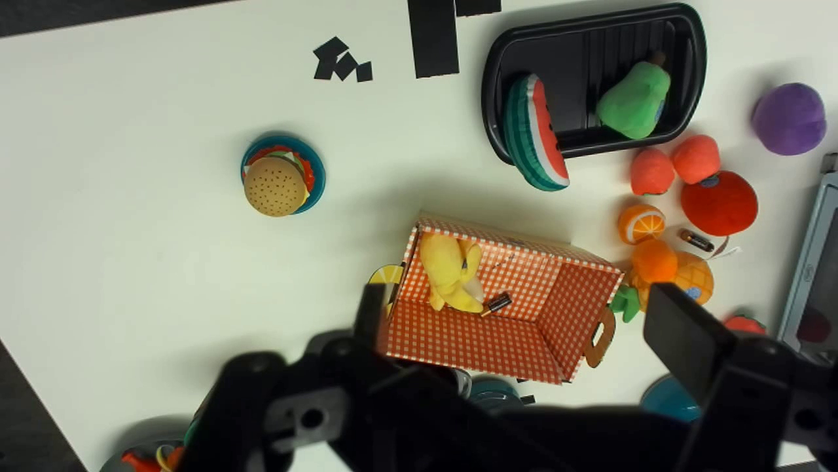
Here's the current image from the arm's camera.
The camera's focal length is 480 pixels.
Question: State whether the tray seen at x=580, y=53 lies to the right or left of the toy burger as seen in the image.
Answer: Right

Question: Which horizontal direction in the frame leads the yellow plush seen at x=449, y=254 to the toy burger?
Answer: Left

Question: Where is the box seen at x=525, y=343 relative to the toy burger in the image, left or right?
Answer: Right

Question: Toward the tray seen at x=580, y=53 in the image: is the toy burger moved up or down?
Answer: Up

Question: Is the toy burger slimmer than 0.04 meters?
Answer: No

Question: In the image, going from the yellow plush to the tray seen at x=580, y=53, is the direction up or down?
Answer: Up

